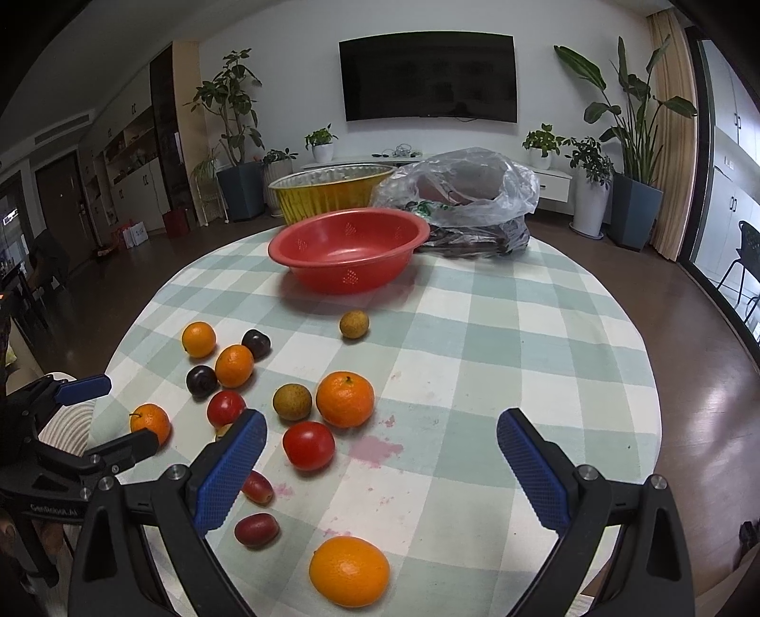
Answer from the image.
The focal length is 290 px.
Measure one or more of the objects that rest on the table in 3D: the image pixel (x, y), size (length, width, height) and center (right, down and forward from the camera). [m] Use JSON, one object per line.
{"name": "red tomato", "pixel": [308, 445], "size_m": [0.031, 0.025, 0.028], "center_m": [-0.043, 0.088, 0.161]}
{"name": "orange fruit", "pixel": [344, 399], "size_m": [0.035, 0.031, 0.032], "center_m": [-0.022, 0.066, 0.186]}

